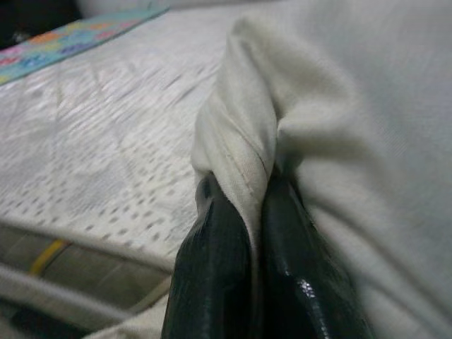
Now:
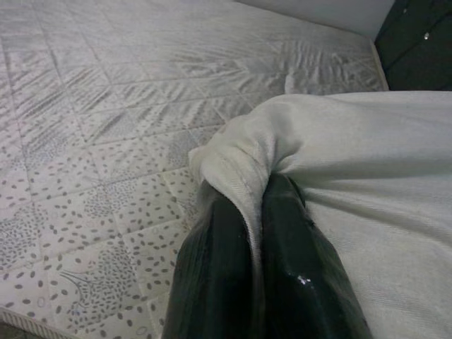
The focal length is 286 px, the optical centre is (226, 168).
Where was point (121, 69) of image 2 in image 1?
[189, 60]
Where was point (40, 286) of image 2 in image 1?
[135, 218]
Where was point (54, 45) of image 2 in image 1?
[131, 60]
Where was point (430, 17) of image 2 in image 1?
out of view
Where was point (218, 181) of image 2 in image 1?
moved
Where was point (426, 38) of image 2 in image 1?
out of view
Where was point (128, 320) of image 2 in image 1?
hidden
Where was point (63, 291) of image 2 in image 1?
[158, 220]
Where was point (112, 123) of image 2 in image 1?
[188, 92]
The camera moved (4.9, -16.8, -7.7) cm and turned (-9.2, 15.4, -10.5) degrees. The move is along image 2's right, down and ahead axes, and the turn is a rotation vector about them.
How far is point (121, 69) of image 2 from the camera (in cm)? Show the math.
Match in image 1: (189, 60)
Lens distortion: small
With the camera's turn undone = (189, 60) rotated by (9.2, -15.4, 10.5) degrees = (128, -20)
Disparity in y = -20 - 69 = -89 px
Pixels from centre = -20 - 168 = -188 px
Depth = (focal length * move down - pixels from centre * move ahead) / disparity = (286 * (-16.8) - (-188) * (-7.7)) / (-89) = (-4804.8 - 1447.6) / (-89) = -6252.4 / (-89) = 70.3 cm
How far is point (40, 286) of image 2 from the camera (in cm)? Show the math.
Match in image 1: (135, 218)
Lens distortion: small
With the camera's turn undone = (135, 218) rotated by (9.2, -15.4, 10.5) degrees = (37, 148)
Disparity in y = 148 - 286 = -138 px
Pixels from centre = 148 - 168 = -20 px
Depth = (focal length * move down - pixels from centre * move ahead) / disparity = (286 * (-16.8) - (-20) * (-7.7)) / (-138) = (-4804.8 - 154) / (-138) = -4958.8 / (-138) = 35.9 cm
